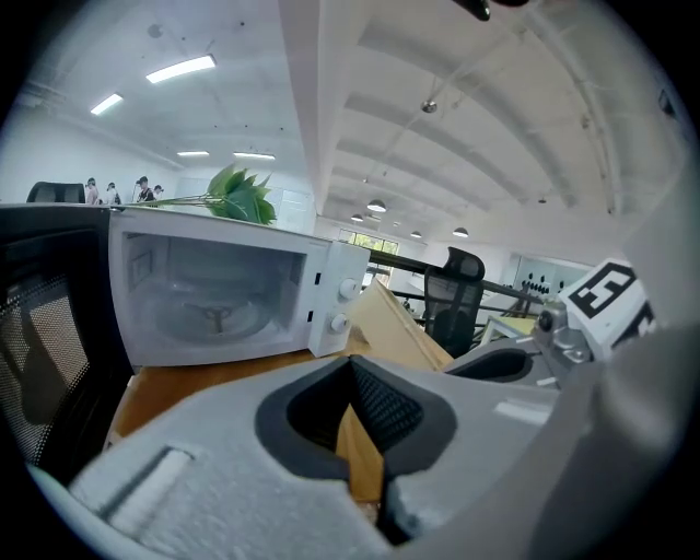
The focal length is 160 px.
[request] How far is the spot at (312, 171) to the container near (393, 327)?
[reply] ~318 centimeters.
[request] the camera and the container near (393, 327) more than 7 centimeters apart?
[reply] Yes.
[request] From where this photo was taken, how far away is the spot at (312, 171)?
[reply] ~261 centimeters.
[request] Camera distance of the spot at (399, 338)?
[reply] ~15 centimeters.
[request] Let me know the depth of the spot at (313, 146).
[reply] ~178 centimeters.
